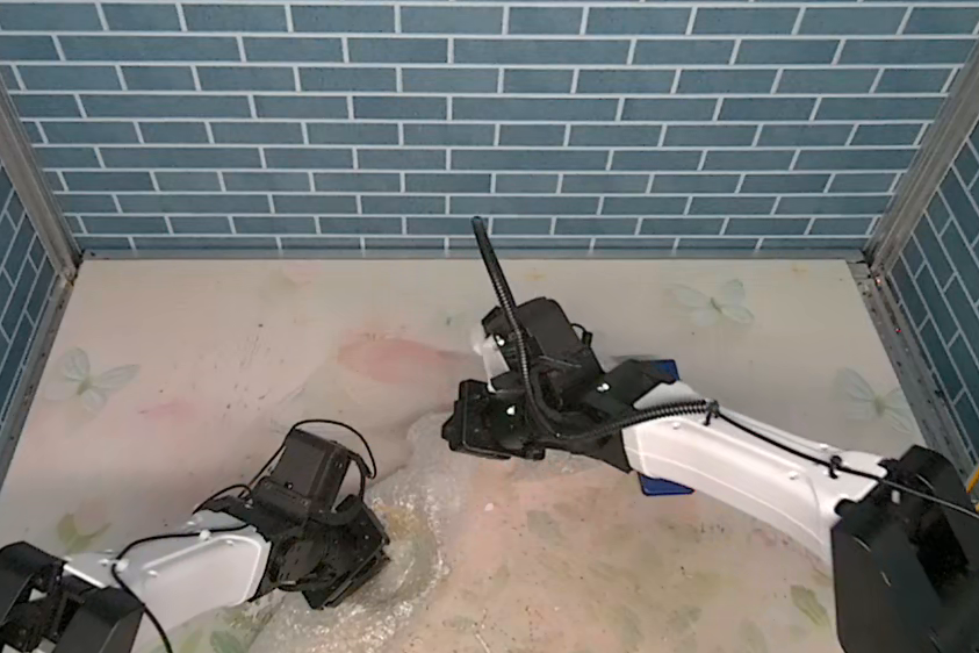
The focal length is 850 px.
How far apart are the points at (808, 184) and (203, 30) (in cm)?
81.8
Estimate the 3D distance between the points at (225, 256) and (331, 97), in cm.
32.0
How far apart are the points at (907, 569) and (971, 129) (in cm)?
80.5
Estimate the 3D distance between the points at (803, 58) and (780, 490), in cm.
68.9
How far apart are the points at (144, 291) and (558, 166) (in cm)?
59.9
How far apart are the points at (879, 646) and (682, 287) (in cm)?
76.0
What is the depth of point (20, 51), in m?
1.013
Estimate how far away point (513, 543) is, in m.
0.963
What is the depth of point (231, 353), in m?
1.123
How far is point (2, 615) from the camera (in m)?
0.469
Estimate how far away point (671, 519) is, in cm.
97.1
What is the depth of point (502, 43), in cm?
101.4
